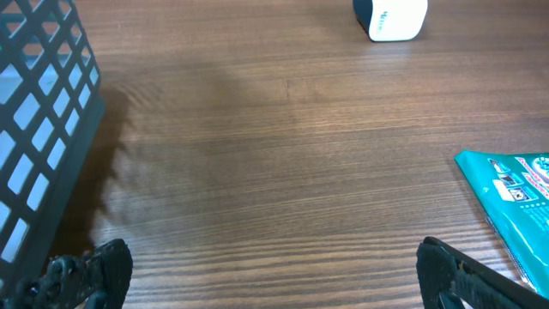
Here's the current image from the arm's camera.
You're trying to reach the green packet near (508, 177). Move left or right?
A: right B: left
Answer:
A
